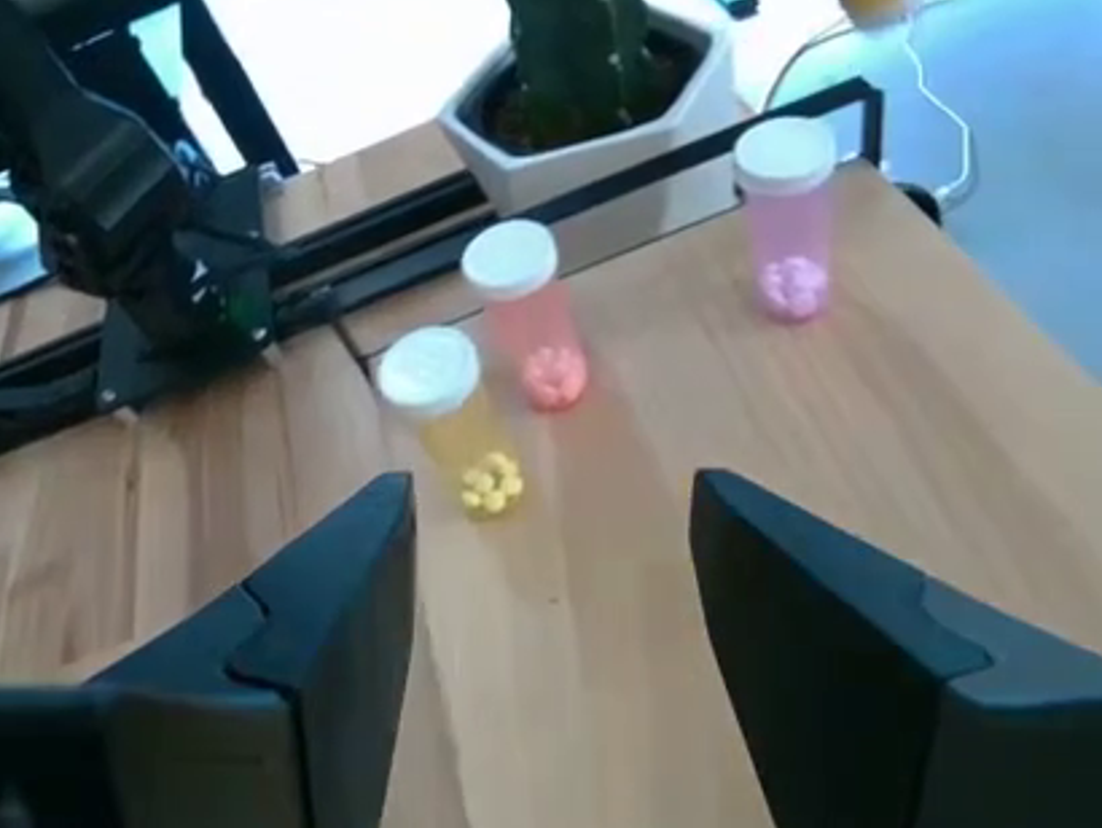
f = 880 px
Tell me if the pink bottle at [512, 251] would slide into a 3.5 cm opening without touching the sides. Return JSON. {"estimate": true}
